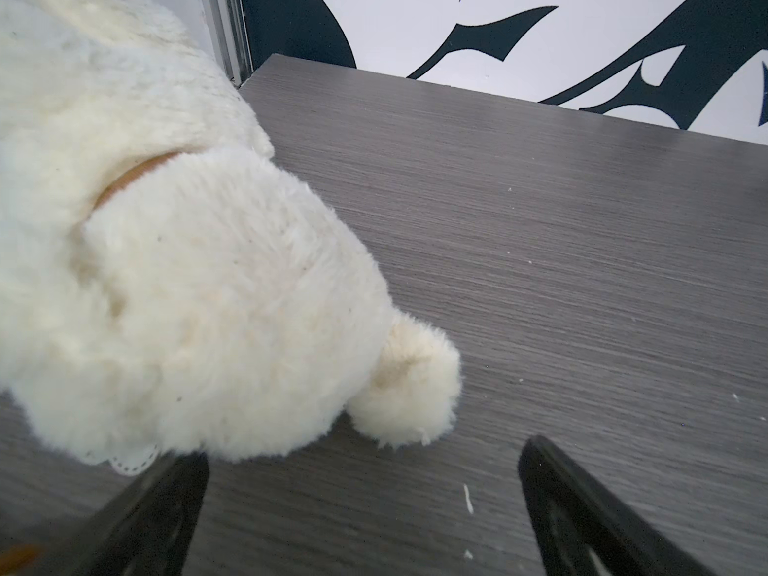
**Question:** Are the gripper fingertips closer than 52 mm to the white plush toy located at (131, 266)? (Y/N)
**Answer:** N

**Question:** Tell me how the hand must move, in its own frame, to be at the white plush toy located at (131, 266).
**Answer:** left by 58 mm, then up by 50 mm, then forward by 15 mm

